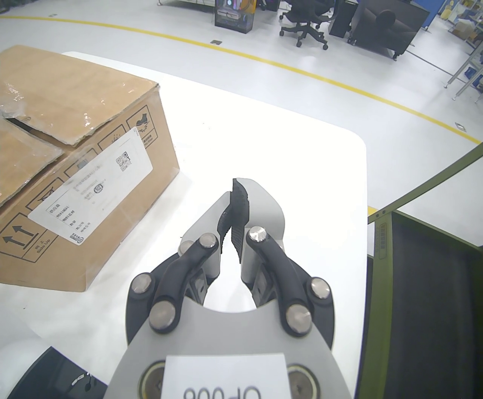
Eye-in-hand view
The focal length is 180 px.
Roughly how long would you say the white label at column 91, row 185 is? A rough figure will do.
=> ~13 cm
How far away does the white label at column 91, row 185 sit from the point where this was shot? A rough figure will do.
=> ~18 cm
